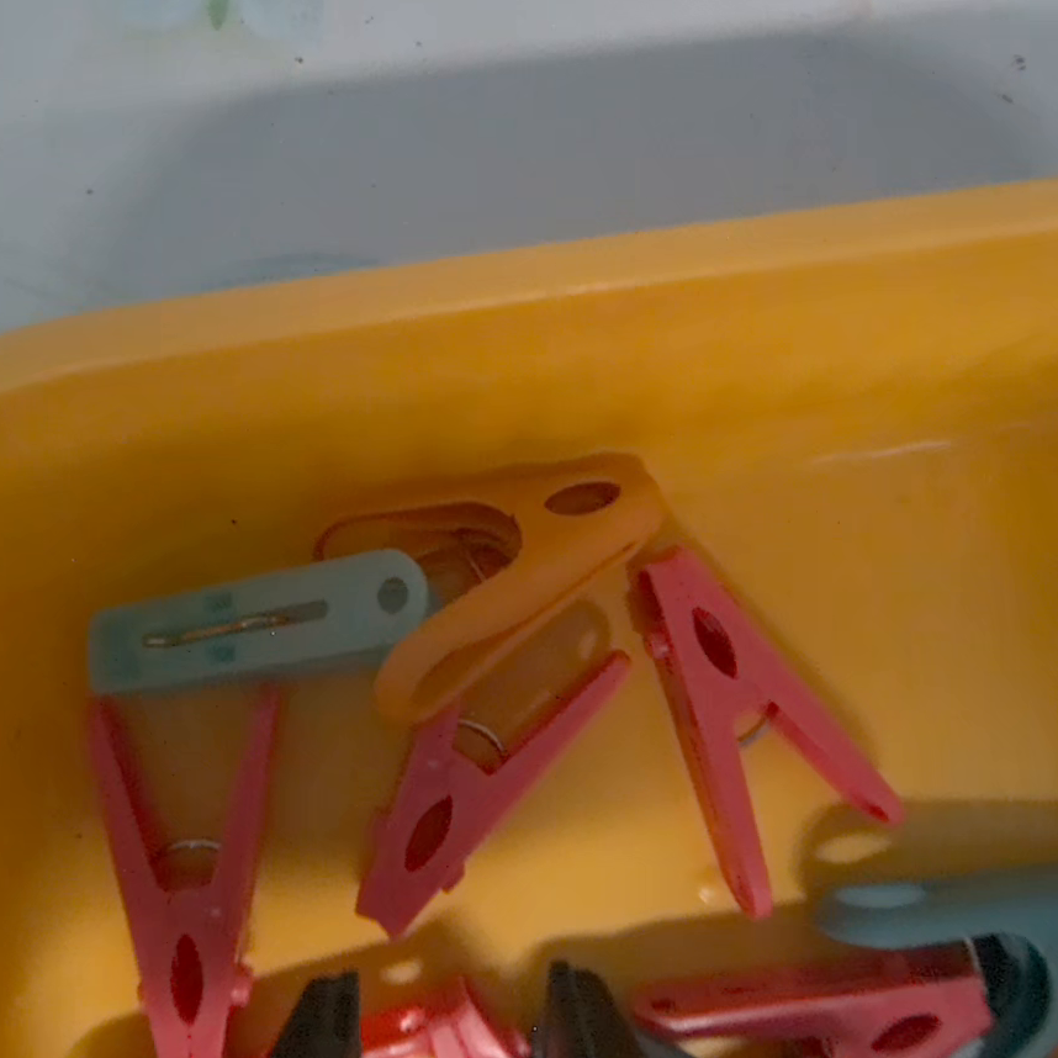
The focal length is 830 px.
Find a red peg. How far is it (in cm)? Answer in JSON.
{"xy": [185, 922], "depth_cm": 12.8}
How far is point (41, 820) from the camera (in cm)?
13.3
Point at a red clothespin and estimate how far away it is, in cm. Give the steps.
Location: (448, 805)
Edge pixels: (420, 724), (514, 802)
Size in the image = √((514 - 420)² + (802 - 724)²) = 122 px
True size ≈ 1.9 cm
Distance from the camera = focal length · true size / size in the image = 830 · 1.9 / 122 = 12.9 cm
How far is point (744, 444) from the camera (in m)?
0.145
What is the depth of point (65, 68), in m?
0.152
